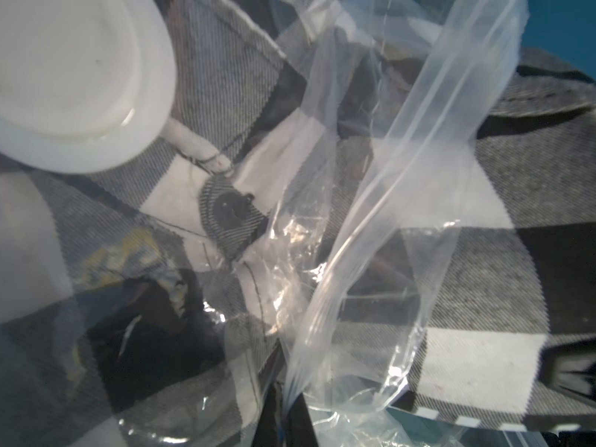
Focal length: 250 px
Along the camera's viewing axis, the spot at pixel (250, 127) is 98 millimetres out.
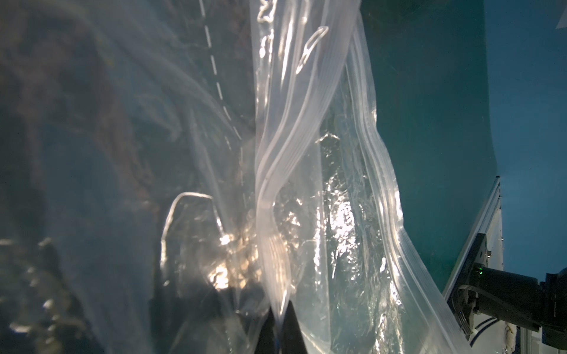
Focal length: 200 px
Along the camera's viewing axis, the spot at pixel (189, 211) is 78 millimetres out.
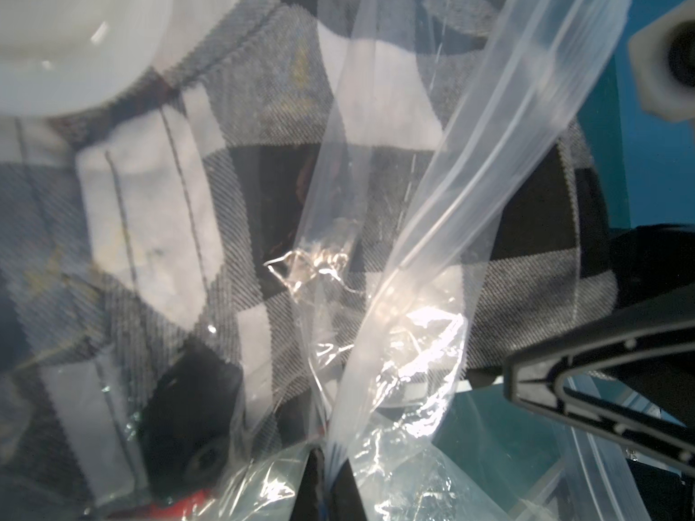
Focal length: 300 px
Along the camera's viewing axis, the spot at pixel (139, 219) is 76 millimetres out.
